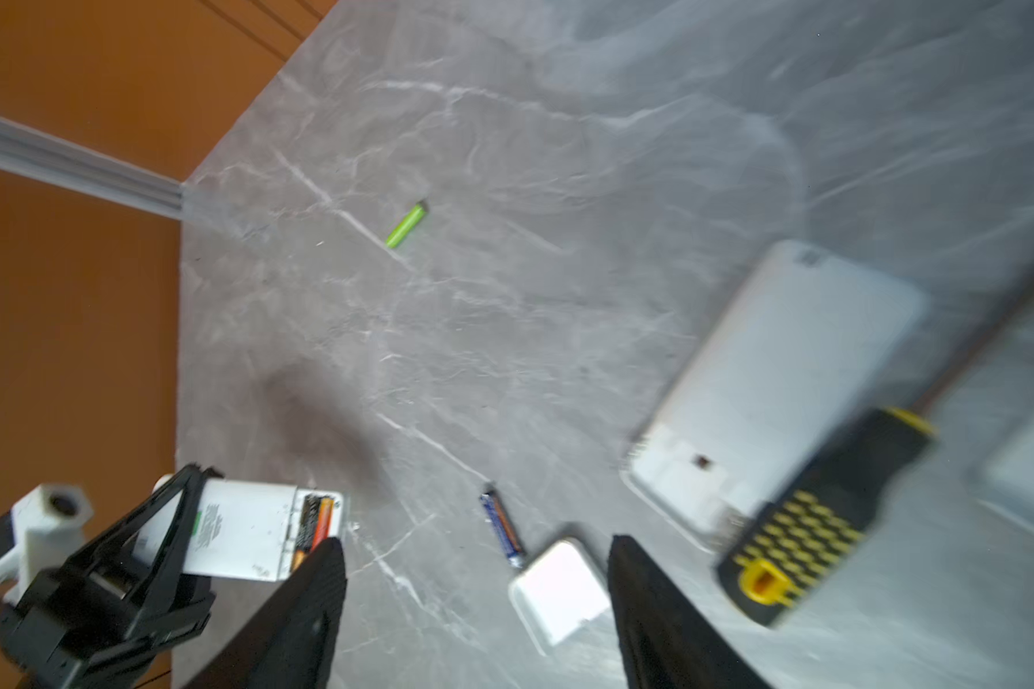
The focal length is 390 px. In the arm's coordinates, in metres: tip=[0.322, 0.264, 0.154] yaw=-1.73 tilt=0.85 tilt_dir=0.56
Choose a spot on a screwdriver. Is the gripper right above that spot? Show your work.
Screwdriver: pixel (809, 529)
Where the gripper would land: (628, 465)
Gap right in the image: about 0.072 m
Gap up in the image: about -0.013 m
Image right, in the arm's axes = (cos(yaw), sin(yaw)) = (cos(-1.73), sin(-1.73)) = (-0.159, -0.987)
Image up, in the arm's axes = (-sin(yaw), cos(yaw)) = (0.987, -0.159)
Move = gap right * image right + gap up * image up = 0.072 * (-0.159, -0.987) + (-0.013) * (0.987, -0.159) = (-0.024, -0.069) m
New position = tip + move = (0.322, 0.264) + (-0.024, -0.069) = (0.298, 0.195) m
Length of the move = sqrt((-0.024)^2 + (-0.069)^2) = 0.073 m
Lined up (within 0.02 m)? 0.073 >= 0.02, so no
